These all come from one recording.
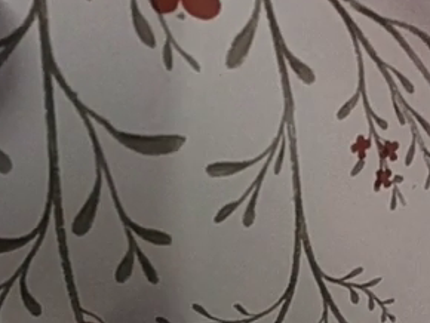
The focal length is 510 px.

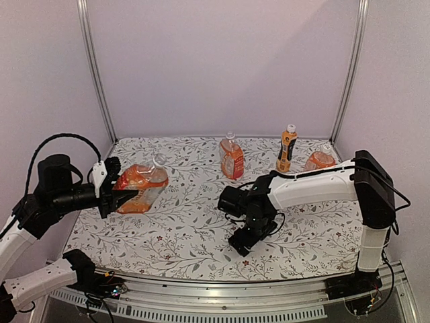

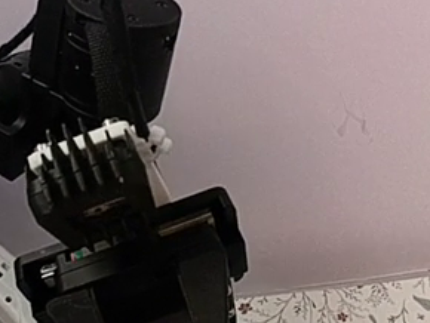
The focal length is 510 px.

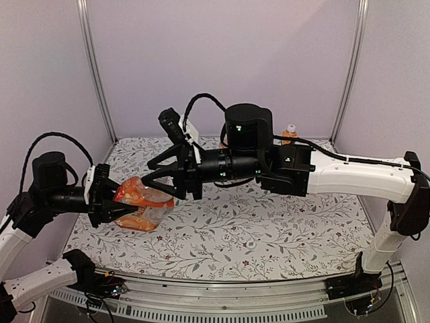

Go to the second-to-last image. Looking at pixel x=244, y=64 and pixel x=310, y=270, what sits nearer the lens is pixel x=244, y=64.
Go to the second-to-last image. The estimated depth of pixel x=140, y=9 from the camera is 23 centimetres.
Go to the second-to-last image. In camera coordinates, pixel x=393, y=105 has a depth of 59 centimetres.
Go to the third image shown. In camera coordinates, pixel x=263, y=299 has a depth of 63 centimetres.
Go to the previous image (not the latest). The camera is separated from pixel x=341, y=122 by 59 centimetres.
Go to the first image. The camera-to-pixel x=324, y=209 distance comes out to 9 centimetres.
